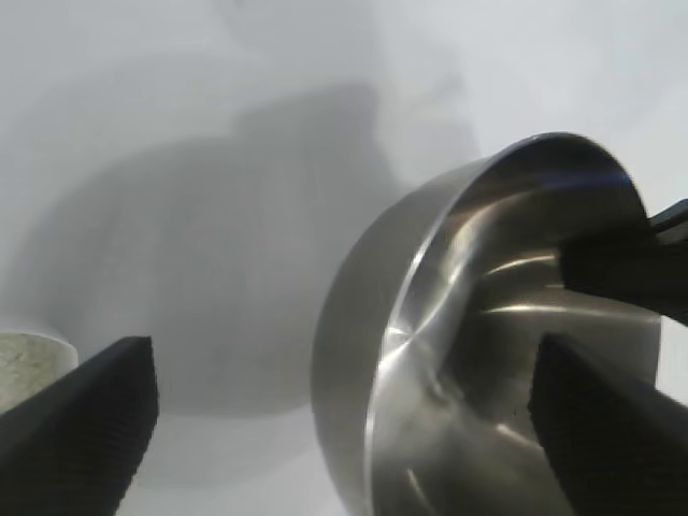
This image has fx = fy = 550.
Question: How far from pixel (94, 106) is pixel (546, 100), in millimeters? Answer in a sentence.
Answer: It's about 327 mm.

Question: Any idea how far pixel (231, 33) is from pixel (1, 375), in millimeters? Tell me briefly.
Answer: About 215 mm, straight-line.

Question: farther from camera: pixel (546, 100) than pixel (178, 378)? Write 1 for yes and 0 for no.
Answer: 1

Question: What's the camera depth reading for pixel (231, 33), in millimeters? Answer in a sentence.
Answer: I'd say 326 mm.

Question: Say the depth of pixel (116, 463). Answer in millimeters. Tell me briefly.
Answer: Looks like 105 mm.

Question: What's the distance from my viewpoint to pixel (1, 375), in millimeters? Tell me briefly.
Answer: Roughly 253 mm.

Question: How distant is pixel (26, 185) from pixel (178, 378), in millimeters? Answer in a sentence.
Answer: It's about 126 mm.

Question: For this image, determine the depth of pixel (94, 106). Answer in millimeters. Tell me briefly.
Answer: About 286 mm from the camera.

